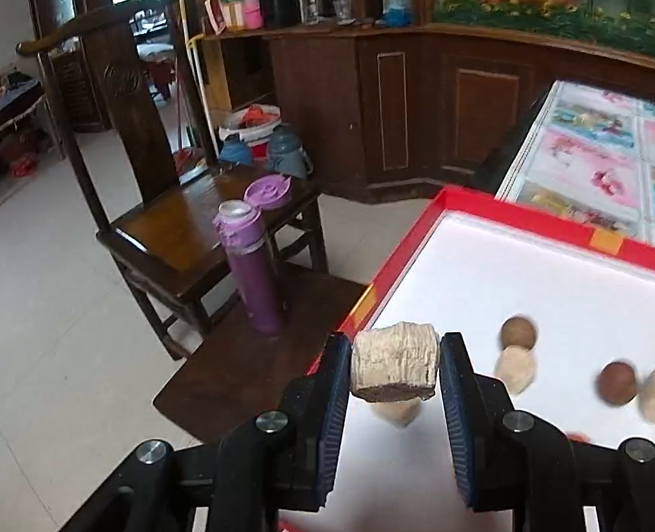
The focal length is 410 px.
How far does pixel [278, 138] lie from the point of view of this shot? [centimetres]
Approximately 161.1 cm
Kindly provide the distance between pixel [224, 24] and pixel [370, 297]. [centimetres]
Approximately 183.6 cm
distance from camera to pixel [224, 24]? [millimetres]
Approximately 1604 mm
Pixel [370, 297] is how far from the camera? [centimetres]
Approximately 23.5 cm
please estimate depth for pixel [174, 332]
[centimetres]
Approximately 123.9 cm
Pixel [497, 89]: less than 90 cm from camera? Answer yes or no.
No
